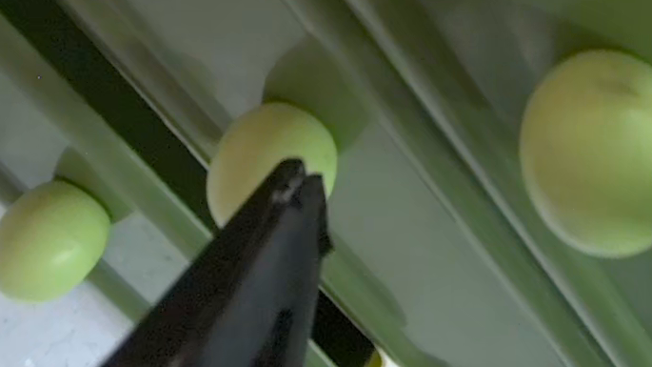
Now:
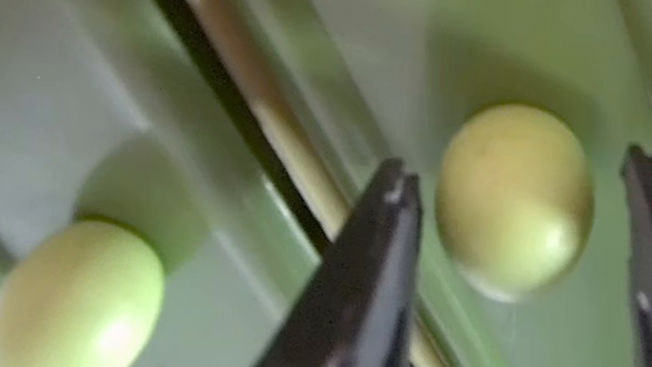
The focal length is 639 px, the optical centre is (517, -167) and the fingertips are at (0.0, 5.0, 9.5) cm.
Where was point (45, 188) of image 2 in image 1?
[36, 157]
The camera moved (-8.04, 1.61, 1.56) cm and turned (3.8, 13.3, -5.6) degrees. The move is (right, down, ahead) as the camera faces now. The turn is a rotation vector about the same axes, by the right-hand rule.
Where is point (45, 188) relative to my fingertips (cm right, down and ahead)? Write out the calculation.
Match in image 1: (36, 157)
Lens distortion: small
Without the rotation = (36, 157) rotated by (-3.8, -13.3, 5.6) degrees = (-328, 235)
Parallax in x = -328 − 45 = -373 px
Pixels from centre = -328 − 517 = -845 px
Depth = (focal length × move right − pixels from centre × move ahead) / parallax = (639 × (-8.04) − (-845) × 1.56) / (-373) = (-5137.56 − (-1318.2)) / (-373) = -3819.36 / (-373) = 10.2 cm
Right of the camera ≈ -7.6 cm
Down from the camera ≈ 5.3 cm
From the fingertips = (right, down, depth) − fingertips = (-7.6, 5.3, 10.2) − (0.0, 5.0, 9.5) = (-7.6, 0.3, 0.7) cm
Between the fingers? no
